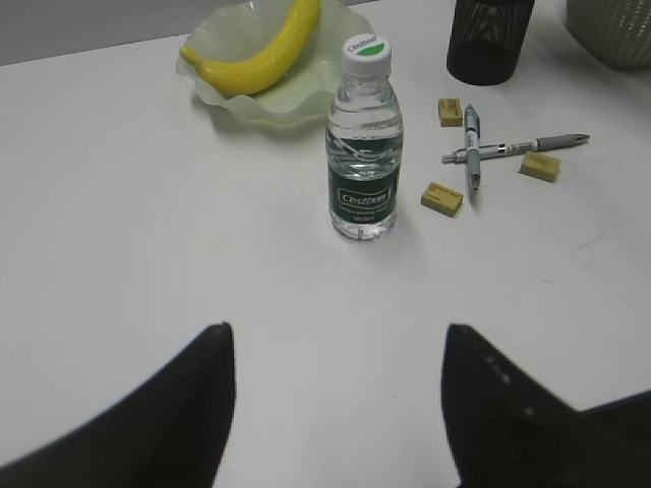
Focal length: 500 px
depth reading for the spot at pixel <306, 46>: 59.2 centimetres.
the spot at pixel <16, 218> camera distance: 47.0 centimetres.
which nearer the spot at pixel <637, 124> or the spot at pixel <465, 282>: The spot at pixel <465, 282>.
